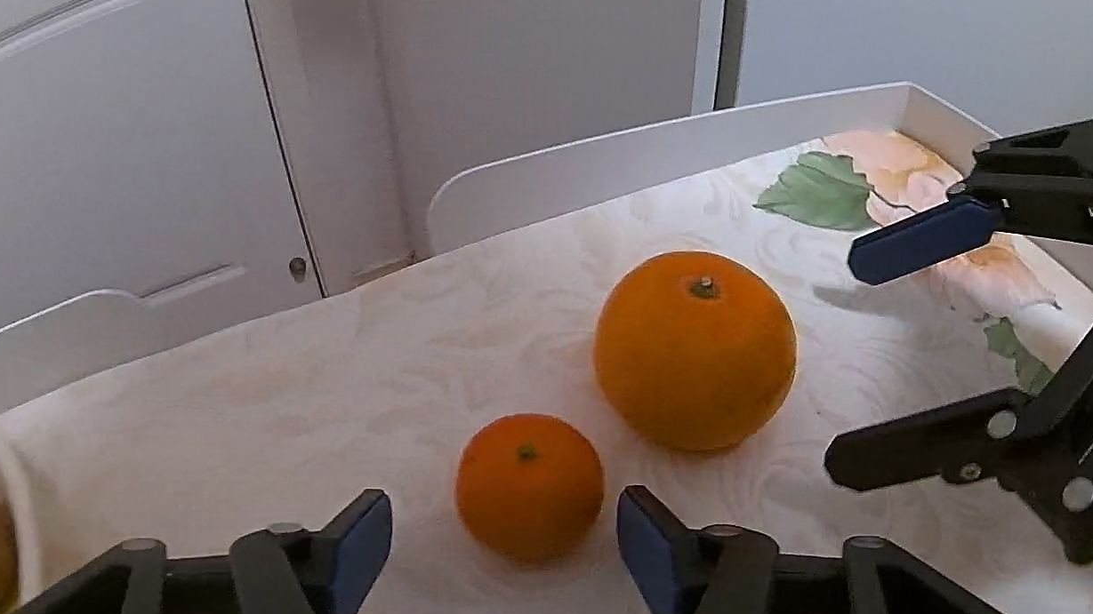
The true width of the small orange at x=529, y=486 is 37 millimeters.
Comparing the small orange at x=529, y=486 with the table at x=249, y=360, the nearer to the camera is the small orange.
